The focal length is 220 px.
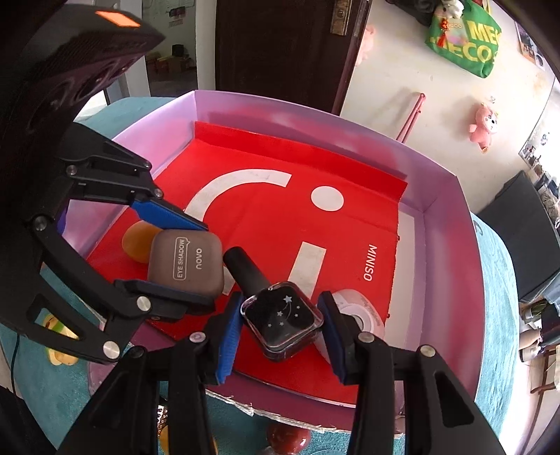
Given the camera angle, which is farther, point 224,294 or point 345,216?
point 345,216

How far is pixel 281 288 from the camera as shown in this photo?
0.369 feet

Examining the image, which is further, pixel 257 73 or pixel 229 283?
pixel 257 73

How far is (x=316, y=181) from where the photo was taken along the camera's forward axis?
0.21 metres

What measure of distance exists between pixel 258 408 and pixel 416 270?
18.0 cm

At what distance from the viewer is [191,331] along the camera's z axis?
0.13 metres

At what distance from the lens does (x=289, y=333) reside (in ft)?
0.32

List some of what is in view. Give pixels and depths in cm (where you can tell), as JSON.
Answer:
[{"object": "square dark nail polish bottle", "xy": [281, 315], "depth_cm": 10.3}, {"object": "teal cloth", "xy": [496, 315]}, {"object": "small white round container", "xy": [360, 315], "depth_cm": 12.2}, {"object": "dark door", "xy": [280, 48]}, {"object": "pink plush toy", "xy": [484, 126]}]

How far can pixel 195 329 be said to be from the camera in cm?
13.0

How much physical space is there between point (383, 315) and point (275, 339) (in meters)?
0.10

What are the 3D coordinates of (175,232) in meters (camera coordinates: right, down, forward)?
(-0.072, -0.007, 0.134)

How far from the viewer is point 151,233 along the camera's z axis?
14.5cm

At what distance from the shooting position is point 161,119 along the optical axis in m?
0.18

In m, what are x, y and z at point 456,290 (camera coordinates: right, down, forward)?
(0.135, 0.037, 0.121)

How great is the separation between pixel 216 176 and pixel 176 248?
107 mm

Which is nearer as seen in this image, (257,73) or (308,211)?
(308,211)

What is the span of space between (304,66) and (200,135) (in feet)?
2.42

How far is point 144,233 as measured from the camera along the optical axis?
0.14 m
